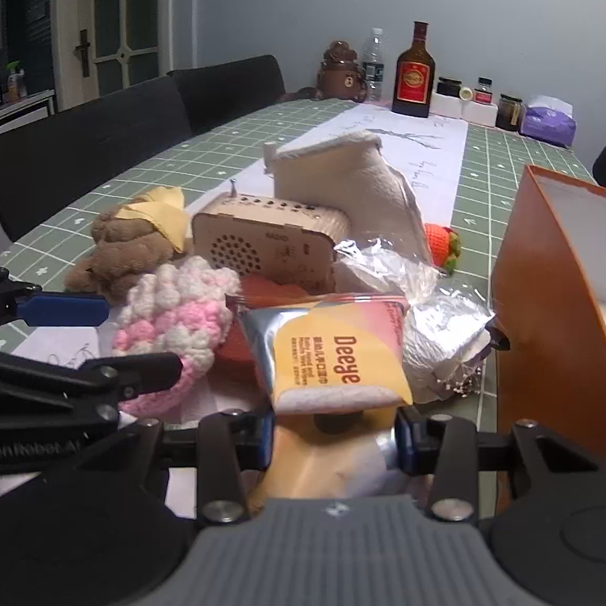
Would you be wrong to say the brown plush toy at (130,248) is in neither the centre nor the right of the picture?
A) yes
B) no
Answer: B
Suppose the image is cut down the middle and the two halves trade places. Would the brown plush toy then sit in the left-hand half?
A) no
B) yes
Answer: A
